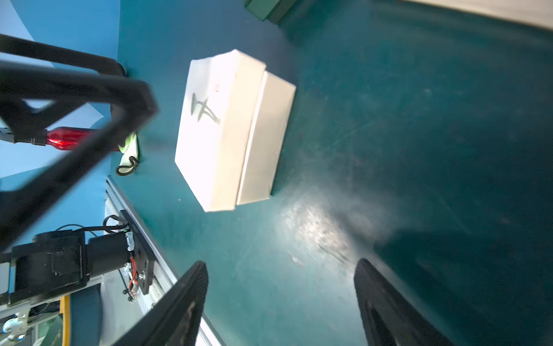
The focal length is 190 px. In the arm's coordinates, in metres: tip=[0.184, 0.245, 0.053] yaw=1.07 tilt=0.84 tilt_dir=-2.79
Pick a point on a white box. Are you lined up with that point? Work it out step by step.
White box: at (237, 105)
Where the gripper would land, going straight down: (319, 252)
Offset right in the picture: about -0.027 m
Offset up in the picture: about 0.085 m
Picture right, in the arm's axes = (cos(yaw), sin(yaw)) = (cos(1.07), sin(1.07)) = (0.480, 0.877)
Picture up, in the arm's axes = (-sin(yaw), cos(yaw)) = (-0.877, 0.480)
Move = offset right * picture right + offset up * picture up = -0.027 * (0.480, 0.877) + 0.085 * (-0.877, 0.480) = (-0.088, 0.017) m
New position = tip + move = (0.184, 0.245) + (-0.088, 0.017) = (0.096, 0.262) m
Length of the move = sqrt((-0.088)^2 + 0.017^2) = 0.090 m
Lined up (within 0.02 m)? 0.090 >= 0.02, so no
